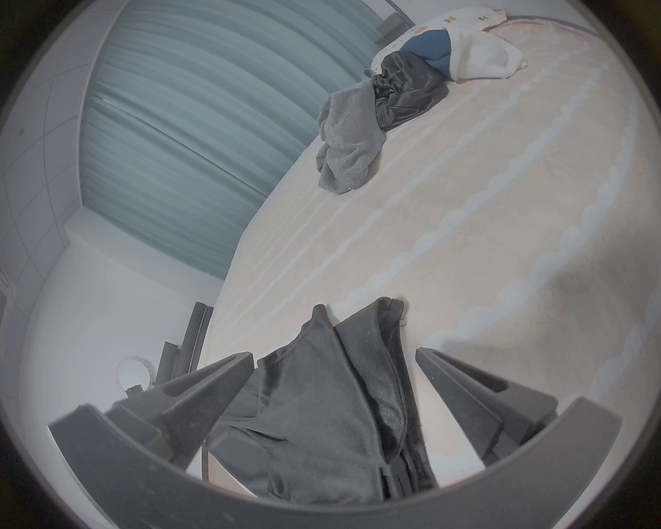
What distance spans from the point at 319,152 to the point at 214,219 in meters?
1.760

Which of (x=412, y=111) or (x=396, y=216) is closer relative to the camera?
(x=396, y=216)

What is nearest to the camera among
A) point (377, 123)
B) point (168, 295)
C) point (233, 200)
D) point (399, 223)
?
point (399, 223)

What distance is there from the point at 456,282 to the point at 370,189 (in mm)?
186

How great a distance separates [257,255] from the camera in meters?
0.611

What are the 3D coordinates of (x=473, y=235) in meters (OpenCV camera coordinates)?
(0.111, -0.022, 0.114)

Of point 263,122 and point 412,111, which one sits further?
point 263,122

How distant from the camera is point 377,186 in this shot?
0.239 meters

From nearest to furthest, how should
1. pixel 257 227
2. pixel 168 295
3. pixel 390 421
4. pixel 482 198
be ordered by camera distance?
pixel 390 421 → pixel 482 198 → pixel 257 227 → pixel 168 295

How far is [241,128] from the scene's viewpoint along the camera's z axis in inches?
42.07

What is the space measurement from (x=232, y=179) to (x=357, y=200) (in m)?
1.572

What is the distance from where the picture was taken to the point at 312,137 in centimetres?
117.2

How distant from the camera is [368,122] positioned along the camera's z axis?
26.4 centimetres

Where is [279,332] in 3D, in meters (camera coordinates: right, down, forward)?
(-0.081, 0.108, 0.269)

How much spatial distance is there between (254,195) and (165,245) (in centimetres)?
152.6

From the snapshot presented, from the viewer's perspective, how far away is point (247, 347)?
341 millimetres

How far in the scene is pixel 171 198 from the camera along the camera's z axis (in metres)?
1.395

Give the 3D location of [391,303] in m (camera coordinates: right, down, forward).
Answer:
(0.050, 0.031, 0.136)

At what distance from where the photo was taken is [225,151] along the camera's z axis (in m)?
1.177

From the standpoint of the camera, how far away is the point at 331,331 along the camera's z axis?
0.543 feet

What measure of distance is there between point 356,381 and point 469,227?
151 millimetres

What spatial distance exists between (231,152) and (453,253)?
5.453 feet

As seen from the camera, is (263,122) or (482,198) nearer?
(482,198)
